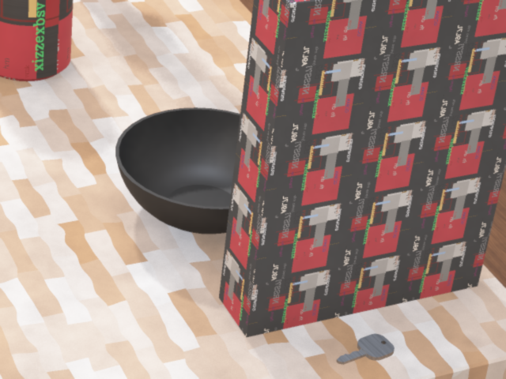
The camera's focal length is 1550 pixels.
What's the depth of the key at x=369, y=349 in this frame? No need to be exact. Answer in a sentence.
It's 1.2 m away.
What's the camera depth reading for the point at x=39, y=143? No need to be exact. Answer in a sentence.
Its depth is about 1.4 m.
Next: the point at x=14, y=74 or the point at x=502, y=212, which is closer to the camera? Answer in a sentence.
The point at x=14, y=74 is closer.
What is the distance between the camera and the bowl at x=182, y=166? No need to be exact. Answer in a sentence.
It's 1.4 m away.
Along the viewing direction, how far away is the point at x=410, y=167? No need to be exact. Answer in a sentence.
It's 1.2 m away.
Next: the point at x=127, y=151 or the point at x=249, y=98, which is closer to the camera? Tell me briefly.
The point at x=249, y=98, it seems.
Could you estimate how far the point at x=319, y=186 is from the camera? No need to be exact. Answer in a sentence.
Its depth is about 1.1 m.
